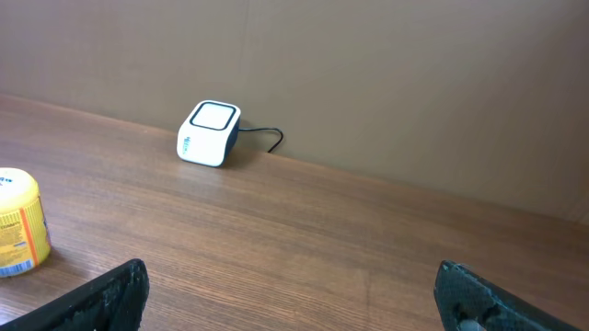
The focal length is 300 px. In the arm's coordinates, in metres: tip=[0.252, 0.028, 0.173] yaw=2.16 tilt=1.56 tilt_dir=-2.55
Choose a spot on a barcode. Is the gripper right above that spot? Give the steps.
Barcode: pixel (17, 269)
Going straight down, the gripper lands: below the image
Error right in the image ≈ -0.231 m
Error up in the image ≈ 0.135 m
Image right, in the arm's axes = (cos(yaw), sin(yaw)) = (cos(2.16), sin(2.16)) = (-0.556, 0.831)
Image up, in the arm's axes = (-sin(yaw), cos(yaw)) = (-0.831, -0.556)
Move = error right × image right + error up × image up = -0.231 × (-0.556, 0.831) + 0.135 × (-0.831, -0.556) = (0.016, -0.267) m
New position = tip + move = (0.252, 0.028) + (0.016, -0.267) = (0.268, -0.239) m
Length of the move = √(0.016² + (-0.267)²) = 0.267 m
Lined up (within 0.02 m)? 0.267 ≥ 0.02, so no
